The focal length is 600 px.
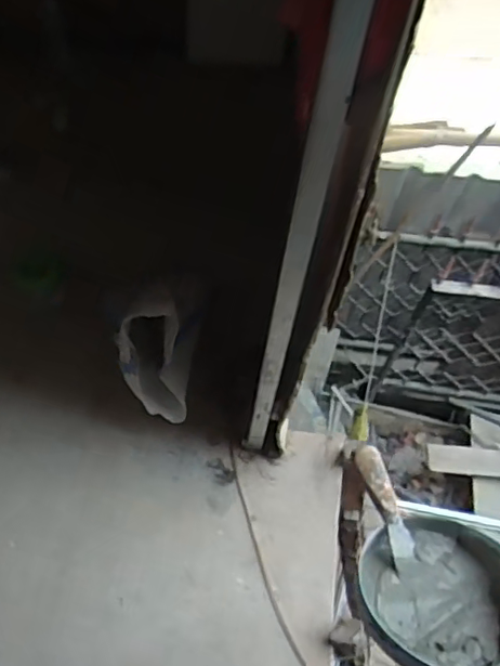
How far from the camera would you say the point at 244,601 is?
1.275 meters

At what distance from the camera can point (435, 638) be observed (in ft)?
2.084

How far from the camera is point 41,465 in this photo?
1425 millimetres

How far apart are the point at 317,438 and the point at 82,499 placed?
59.0 centimetres

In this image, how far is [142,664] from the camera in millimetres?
1196

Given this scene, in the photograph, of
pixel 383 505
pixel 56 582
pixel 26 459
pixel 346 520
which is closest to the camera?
pixel 383 505

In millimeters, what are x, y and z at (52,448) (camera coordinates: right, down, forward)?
(-505, 298, 1451)

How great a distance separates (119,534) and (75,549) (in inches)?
4.27

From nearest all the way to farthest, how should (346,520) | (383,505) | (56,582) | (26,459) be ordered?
(383,505) < (56,582) < (26,459) < (346,520)

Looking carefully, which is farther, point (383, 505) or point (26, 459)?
point (26, 459)

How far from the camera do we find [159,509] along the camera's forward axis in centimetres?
138.3

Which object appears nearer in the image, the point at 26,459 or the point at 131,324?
the point at 131,324

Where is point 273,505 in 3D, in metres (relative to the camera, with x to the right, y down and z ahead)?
(0.046, 0.410, 1.411)

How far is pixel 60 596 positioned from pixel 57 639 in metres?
0.091

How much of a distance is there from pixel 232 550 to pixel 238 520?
0.239 ft

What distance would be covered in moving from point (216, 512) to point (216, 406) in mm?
265

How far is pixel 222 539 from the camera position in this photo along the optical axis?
1352 mm

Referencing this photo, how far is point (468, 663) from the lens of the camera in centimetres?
62.2

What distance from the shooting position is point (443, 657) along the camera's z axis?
0.624m

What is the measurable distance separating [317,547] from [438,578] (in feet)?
2.407

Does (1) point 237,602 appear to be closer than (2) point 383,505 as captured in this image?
No

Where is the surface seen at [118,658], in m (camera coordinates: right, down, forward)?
(-0.280, 0.698, 1.193)

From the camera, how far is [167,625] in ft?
4.072
